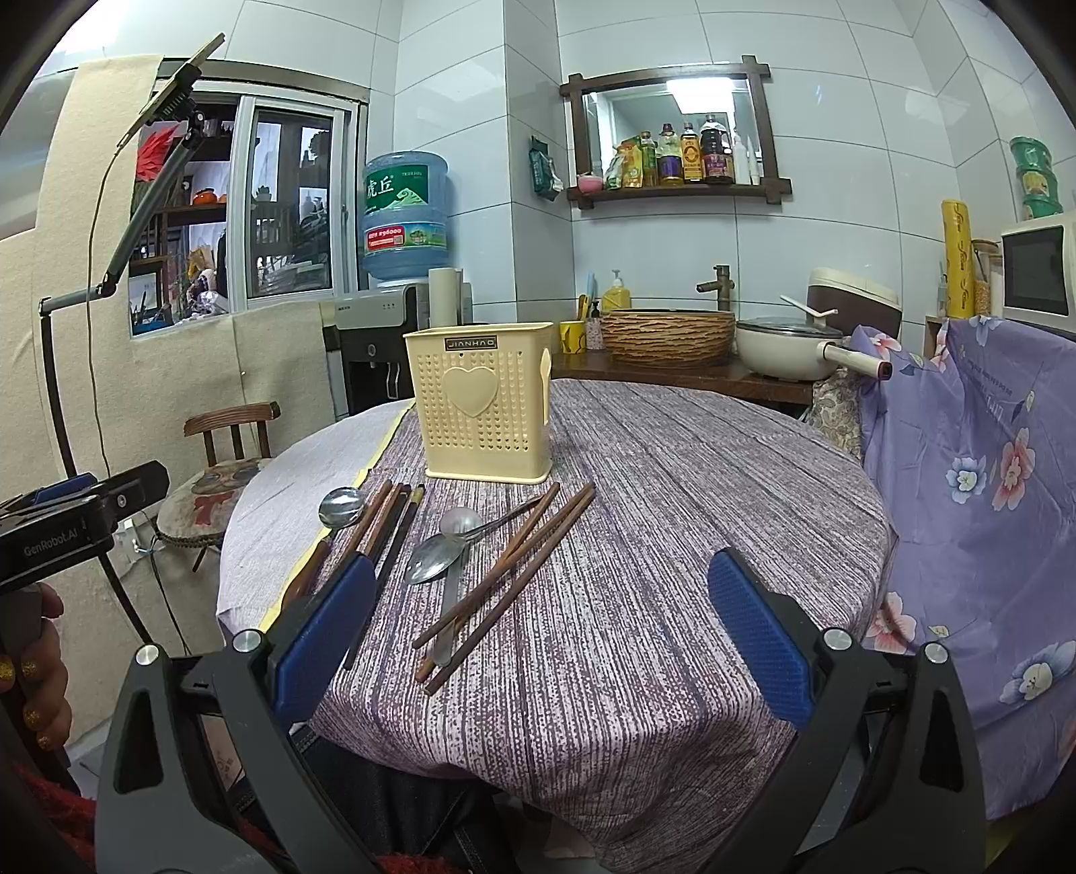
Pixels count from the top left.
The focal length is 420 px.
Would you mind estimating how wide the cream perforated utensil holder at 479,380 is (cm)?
13.3 centimeters.
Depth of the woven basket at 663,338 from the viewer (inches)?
36.7 inches.
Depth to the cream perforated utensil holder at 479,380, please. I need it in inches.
15.0 inches.
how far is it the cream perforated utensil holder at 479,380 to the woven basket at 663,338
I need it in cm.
67.6 centimeters.
